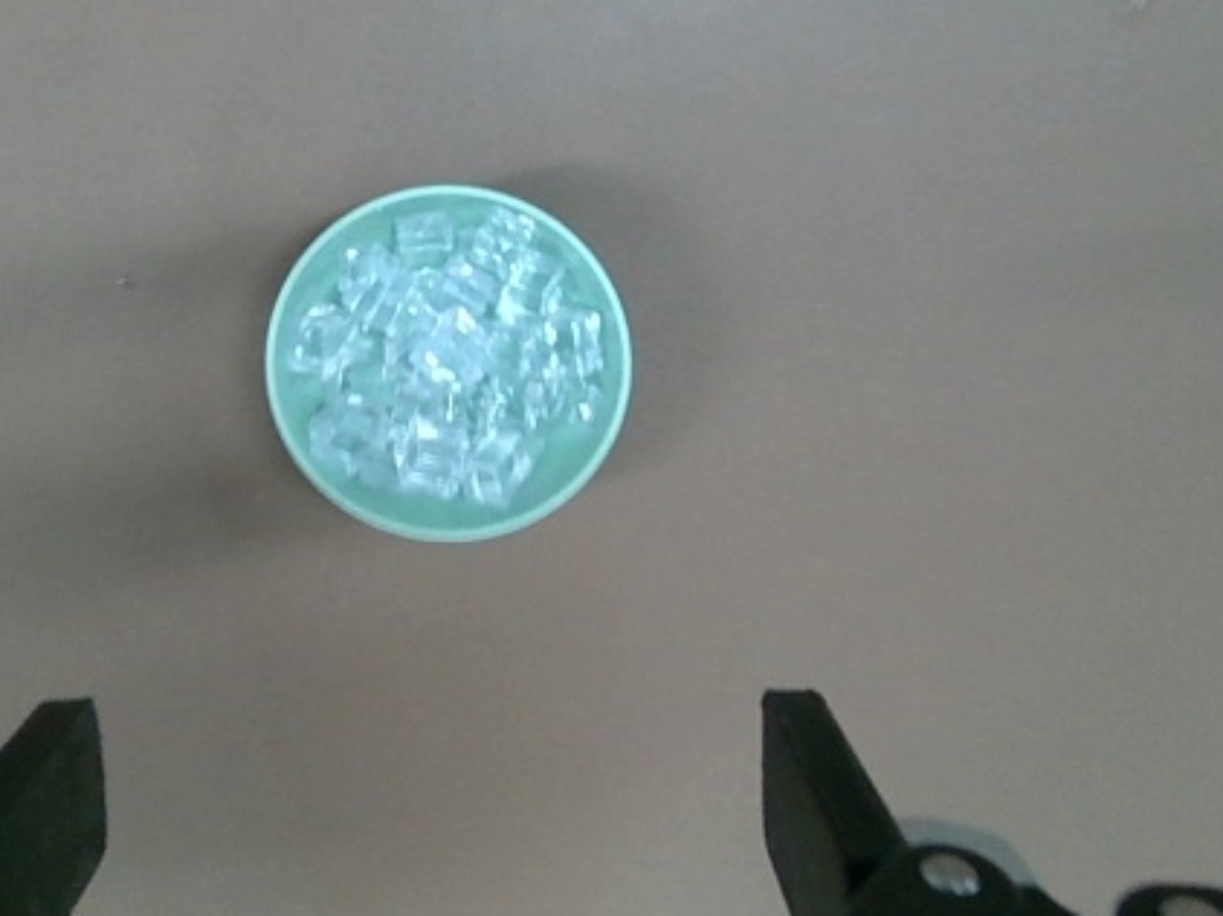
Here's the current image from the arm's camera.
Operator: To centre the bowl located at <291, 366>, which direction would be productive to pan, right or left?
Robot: Left
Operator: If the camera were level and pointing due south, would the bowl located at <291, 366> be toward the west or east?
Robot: East
